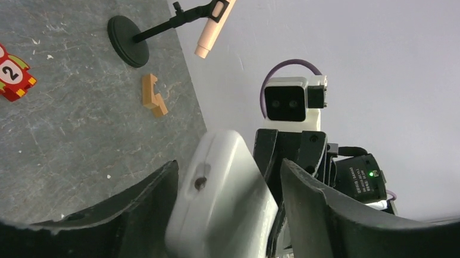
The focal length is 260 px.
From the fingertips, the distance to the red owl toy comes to 12.3in.
